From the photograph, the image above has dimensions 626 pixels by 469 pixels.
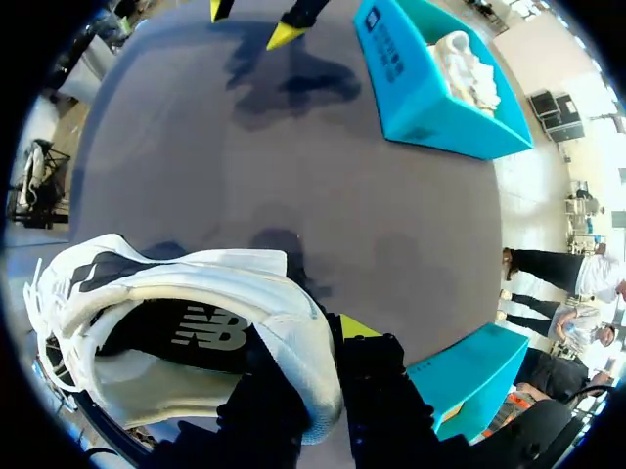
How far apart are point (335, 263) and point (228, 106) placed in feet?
0.914

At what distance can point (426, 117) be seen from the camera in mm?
204

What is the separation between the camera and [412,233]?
0.303m

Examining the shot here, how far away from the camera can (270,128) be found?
247 mm

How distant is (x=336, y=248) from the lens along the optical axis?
0.276 m

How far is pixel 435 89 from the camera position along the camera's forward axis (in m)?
0.157

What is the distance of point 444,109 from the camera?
0.177 meters

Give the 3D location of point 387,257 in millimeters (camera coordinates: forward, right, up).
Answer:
(294, 90, -25)

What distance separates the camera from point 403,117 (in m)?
0.229

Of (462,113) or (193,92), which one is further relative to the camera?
(193,92)

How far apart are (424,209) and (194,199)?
34.5 cm

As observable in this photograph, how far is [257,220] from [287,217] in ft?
0.125

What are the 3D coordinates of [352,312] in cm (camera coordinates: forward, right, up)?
(28.5, 3.8, -10.5)

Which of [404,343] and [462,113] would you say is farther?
[404,343]

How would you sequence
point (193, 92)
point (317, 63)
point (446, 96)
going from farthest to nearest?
point (317, 63)
point (193, 92)
point (446, 96)

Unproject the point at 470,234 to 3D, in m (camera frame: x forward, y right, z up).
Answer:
(0.340, 0.289, 0.011)

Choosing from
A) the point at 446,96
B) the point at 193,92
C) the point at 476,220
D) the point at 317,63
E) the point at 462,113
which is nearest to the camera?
the point at 446,96

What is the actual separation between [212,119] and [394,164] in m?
0.283

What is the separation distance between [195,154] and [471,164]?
0.508 metres

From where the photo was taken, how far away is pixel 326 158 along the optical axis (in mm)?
267

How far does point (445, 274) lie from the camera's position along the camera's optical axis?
32.6 cm

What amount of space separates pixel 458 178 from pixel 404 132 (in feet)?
0.536

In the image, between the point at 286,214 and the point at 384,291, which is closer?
the point at 286,214
